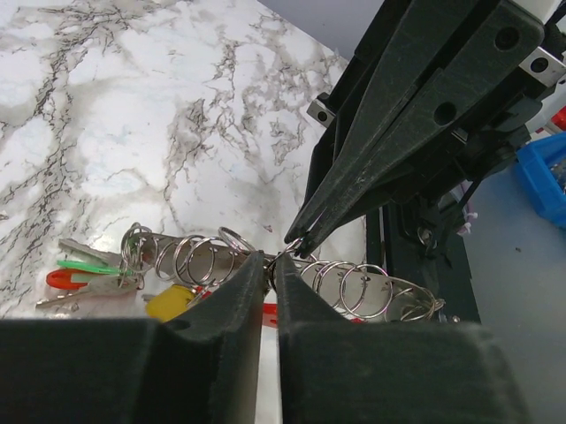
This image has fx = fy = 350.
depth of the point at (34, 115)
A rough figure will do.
10 in.
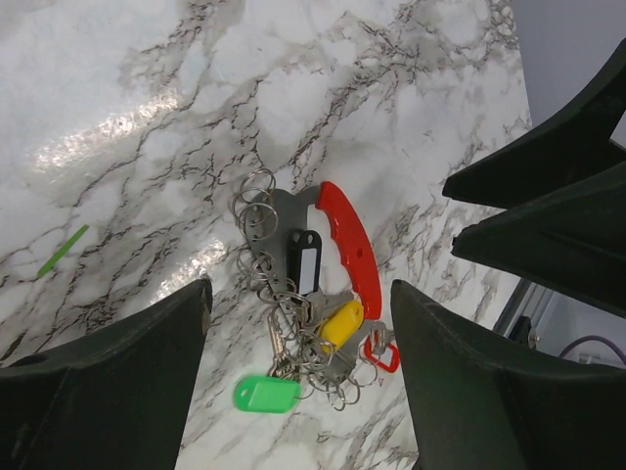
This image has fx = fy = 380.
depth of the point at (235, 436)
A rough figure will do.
9 in.
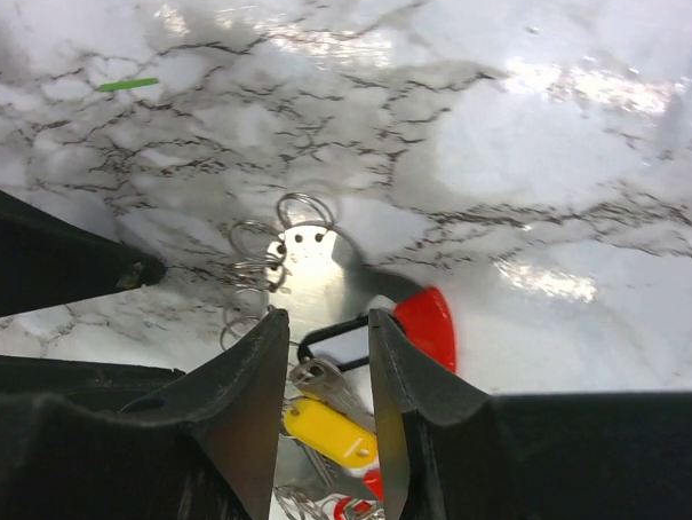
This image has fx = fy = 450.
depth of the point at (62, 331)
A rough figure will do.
9 in.
